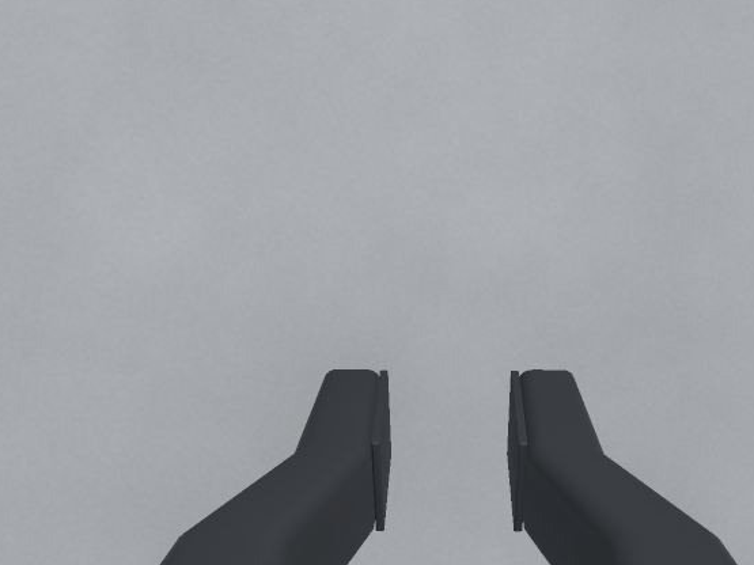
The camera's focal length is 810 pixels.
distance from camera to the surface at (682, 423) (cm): 15.0
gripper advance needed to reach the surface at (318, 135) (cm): 2.2
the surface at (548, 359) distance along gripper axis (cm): 1.5
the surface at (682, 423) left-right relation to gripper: right
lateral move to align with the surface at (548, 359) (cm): 1.7 right
